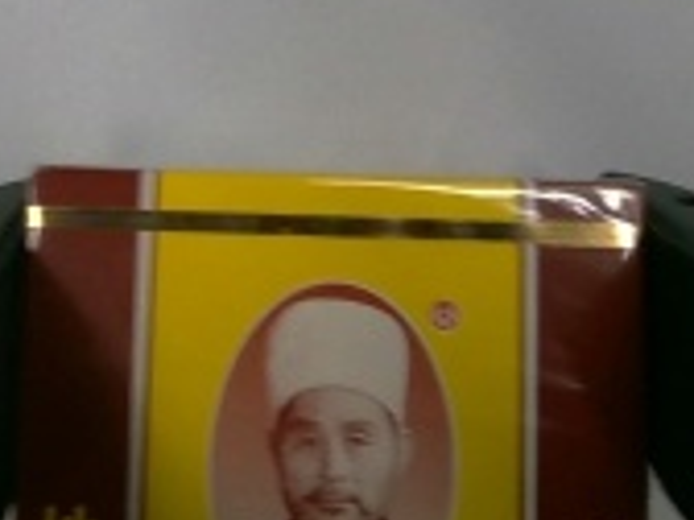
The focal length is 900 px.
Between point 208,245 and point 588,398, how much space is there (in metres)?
0.032

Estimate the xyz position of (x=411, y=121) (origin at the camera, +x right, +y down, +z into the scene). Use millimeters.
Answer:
(7, -17, 109)

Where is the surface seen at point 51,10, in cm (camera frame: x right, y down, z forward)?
(-3.6, -3.1, 10.5)

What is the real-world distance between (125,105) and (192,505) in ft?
0.174

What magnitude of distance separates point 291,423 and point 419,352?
12 mm

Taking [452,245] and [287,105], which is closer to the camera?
[452,245]

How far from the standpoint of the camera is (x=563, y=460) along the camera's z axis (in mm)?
74

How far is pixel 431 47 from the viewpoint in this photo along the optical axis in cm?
11.0

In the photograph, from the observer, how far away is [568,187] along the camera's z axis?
0.076 metres

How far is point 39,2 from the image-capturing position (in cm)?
10.5

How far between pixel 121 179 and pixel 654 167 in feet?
0.224

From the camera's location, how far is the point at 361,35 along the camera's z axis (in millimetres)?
109

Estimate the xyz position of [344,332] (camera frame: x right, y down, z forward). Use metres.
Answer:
(0.000, 0.006, 0.073)

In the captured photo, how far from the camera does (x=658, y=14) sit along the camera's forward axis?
11.2 cm

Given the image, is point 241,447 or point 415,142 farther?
point 415,142

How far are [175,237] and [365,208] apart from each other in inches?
0.61

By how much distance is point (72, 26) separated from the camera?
105mm

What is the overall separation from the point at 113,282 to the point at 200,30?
0.046 meters

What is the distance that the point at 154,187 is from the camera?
0.236 ft

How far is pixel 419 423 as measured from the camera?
73 mm

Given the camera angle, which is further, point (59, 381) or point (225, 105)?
point (225, 105)
